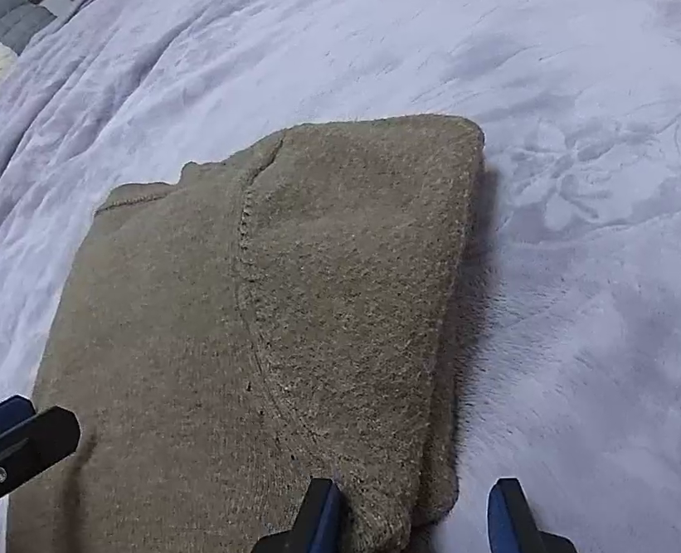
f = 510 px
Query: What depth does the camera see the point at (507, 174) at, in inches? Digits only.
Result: 7.6
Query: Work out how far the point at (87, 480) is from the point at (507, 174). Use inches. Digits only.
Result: 8.0
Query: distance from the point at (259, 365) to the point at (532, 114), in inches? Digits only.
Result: 6.3
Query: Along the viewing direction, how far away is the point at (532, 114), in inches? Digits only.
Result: 8.3
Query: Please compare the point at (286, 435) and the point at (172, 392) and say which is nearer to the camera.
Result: point at (286, 435)
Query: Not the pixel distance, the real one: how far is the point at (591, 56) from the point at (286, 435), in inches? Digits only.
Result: 9.0
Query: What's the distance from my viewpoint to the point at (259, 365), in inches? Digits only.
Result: 5.9
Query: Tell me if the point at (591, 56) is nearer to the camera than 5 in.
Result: No.
